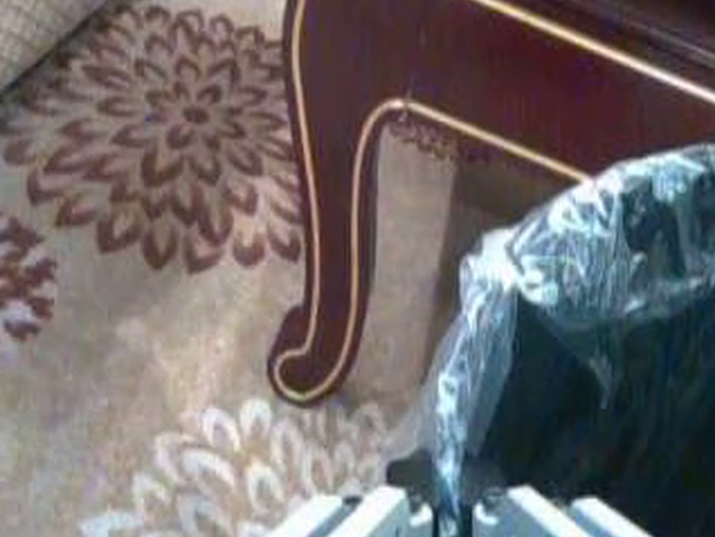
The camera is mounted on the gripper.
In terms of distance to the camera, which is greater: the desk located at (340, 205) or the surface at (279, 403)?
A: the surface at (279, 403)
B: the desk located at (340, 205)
A
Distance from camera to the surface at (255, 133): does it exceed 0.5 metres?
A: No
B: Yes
B
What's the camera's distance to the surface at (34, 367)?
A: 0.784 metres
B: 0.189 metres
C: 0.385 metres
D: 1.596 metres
A
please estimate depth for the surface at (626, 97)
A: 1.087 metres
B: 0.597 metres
B
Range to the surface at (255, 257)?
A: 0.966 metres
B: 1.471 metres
A
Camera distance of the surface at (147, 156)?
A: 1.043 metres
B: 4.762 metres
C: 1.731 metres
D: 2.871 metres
A
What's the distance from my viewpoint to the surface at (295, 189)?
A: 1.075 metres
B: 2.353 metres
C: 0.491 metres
A
